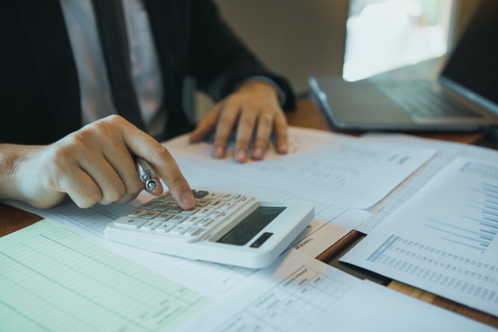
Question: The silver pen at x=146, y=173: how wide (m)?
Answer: My estimate is 0.013m.

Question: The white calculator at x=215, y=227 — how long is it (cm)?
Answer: Around 15.8cm, longest side.

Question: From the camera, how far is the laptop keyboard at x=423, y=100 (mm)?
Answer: Its depth is about 853mm.

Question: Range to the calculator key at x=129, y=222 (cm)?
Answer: The depth is 48.2cm.

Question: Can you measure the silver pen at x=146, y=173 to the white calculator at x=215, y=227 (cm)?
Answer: That's roughly 8.4cm.

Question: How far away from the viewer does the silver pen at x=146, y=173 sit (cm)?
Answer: About 50.3cm.

